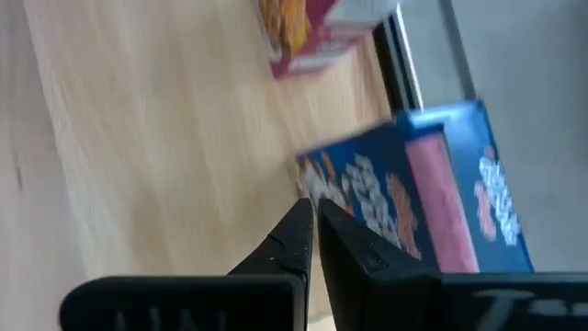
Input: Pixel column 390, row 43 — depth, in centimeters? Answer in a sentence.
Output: Pixel column 390, row 43 sits 28.3 centimeters from the camera.
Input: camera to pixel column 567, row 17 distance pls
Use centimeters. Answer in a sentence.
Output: From the viewpoint of this photo, pixel column 567, row 17 is 172.6 centimeters away.
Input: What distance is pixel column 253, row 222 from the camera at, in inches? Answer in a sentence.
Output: In camera coordinates, pixel column 253, row 222 has a depth of 8.0 inches.
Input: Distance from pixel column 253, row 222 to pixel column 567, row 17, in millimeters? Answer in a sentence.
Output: Going straight from pixel column 567, row 17 to pixel column 253, row 222 covers 2397 millimeters.
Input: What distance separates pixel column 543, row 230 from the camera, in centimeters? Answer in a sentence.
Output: The range from the camera to pixel column 543, row 230 is 151.4 centimeters.
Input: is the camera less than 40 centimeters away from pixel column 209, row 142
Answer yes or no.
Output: yes
